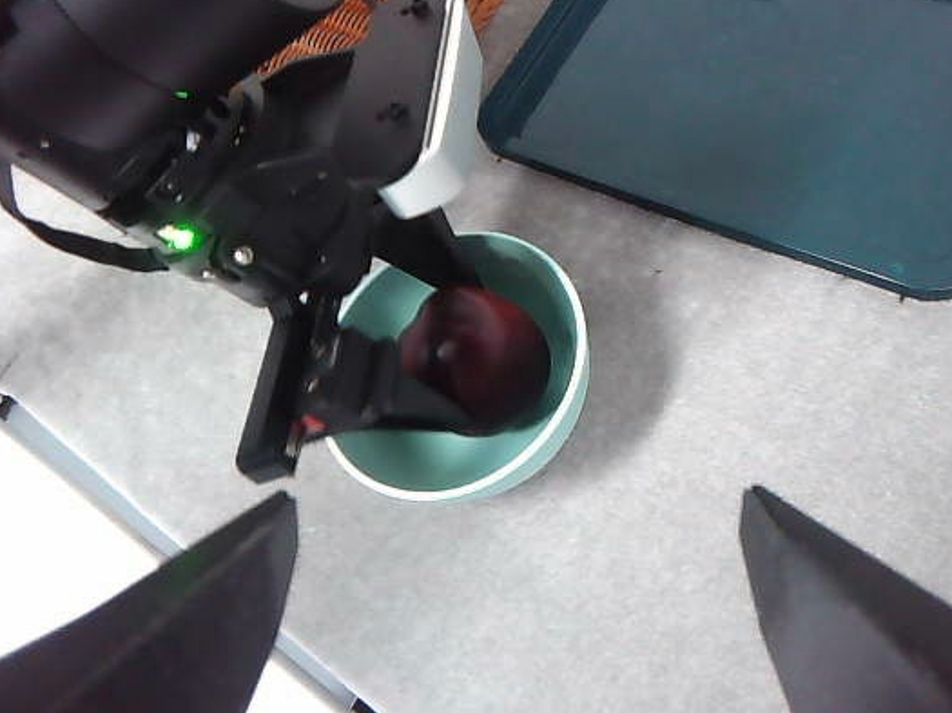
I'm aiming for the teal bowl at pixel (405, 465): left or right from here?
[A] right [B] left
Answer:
B
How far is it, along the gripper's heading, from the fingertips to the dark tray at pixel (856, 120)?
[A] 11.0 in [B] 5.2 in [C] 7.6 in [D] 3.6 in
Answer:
A
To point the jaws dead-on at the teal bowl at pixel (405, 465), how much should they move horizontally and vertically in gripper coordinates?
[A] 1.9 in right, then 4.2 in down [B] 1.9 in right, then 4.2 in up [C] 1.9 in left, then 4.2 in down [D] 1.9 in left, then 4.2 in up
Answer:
C
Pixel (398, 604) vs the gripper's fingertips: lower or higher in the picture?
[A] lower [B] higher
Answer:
A
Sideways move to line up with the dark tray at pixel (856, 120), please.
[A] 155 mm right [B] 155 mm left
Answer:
A
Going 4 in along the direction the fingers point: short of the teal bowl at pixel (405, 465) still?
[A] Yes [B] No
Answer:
A
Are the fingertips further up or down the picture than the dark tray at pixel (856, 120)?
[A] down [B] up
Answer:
A
